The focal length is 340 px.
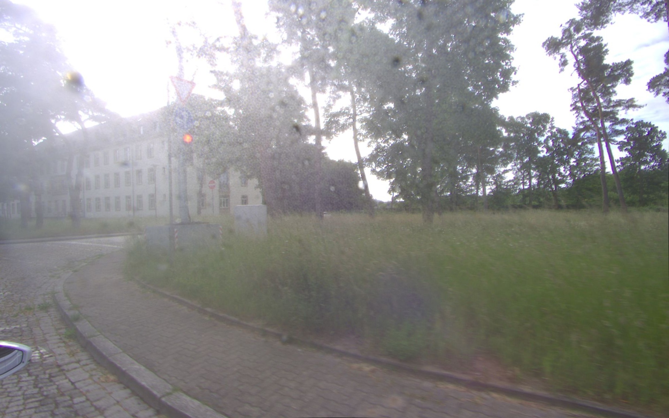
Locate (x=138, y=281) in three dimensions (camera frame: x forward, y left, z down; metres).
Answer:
(7.12, 4.08, 1.33)

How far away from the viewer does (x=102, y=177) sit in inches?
2171

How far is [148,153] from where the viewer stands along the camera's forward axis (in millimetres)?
48653

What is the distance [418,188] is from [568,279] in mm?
17240

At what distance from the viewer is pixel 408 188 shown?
21.2 m

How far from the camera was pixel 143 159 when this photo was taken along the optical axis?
49324 millimetres

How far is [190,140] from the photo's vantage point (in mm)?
9171

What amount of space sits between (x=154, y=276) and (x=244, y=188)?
50.9 metres

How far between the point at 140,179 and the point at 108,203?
9399 mm

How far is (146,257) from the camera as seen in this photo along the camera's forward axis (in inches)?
333

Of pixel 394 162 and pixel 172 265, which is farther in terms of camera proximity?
pixel 394 162

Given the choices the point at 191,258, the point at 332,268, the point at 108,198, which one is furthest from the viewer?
the point at 108,198

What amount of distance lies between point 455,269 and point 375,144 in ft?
57.1

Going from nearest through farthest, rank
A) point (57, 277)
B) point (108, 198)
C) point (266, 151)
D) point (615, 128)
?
1. point (57, 277)
2. point (266, 151)
3. point (615, 128)
4. point (108, 198)

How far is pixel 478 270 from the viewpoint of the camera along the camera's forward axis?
4162mm

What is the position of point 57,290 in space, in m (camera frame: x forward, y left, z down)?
(6.73, 5.47, 1.42)

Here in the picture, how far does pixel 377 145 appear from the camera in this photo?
67.1 ft

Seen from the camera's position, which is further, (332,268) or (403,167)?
(403,167)

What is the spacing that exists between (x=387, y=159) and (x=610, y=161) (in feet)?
101

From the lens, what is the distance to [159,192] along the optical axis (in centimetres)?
4746

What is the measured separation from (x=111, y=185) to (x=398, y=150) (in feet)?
172

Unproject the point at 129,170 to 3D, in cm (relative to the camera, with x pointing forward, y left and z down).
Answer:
(5117, 3076, -651)

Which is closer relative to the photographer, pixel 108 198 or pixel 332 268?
pixel 332 268
